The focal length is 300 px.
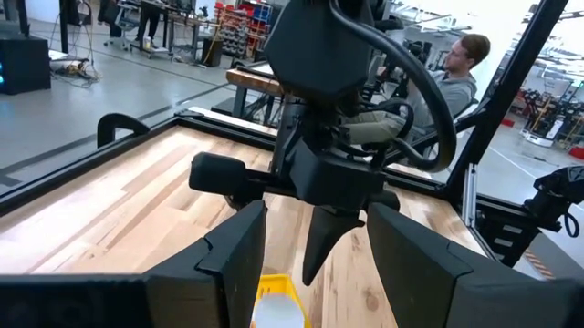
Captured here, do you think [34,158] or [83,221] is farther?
[34,158]

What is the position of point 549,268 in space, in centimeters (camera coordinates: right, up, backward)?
(203.3, -80.8, -232.6)

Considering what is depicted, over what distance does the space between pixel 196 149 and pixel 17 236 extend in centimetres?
36.1

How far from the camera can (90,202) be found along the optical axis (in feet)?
1.416

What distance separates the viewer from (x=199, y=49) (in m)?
5.141

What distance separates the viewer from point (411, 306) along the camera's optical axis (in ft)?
0.247

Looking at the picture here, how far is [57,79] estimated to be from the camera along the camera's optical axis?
3.359 meters

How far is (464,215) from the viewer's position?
0.676m

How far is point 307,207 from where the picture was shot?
0.568 m

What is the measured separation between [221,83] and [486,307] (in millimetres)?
4995

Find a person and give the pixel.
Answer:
(458,73)

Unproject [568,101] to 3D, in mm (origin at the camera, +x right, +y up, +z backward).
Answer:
(3709, 881, -3950)

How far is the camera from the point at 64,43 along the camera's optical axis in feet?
11.869

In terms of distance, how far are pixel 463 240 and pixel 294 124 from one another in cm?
53.0

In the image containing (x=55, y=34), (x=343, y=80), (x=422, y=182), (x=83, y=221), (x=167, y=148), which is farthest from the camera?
(x=55, y=34)

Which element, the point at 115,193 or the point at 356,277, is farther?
the point at 115,193

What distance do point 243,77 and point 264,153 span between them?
1097 millimetres

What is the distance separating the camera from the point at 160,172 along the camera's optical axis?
551 millimetres
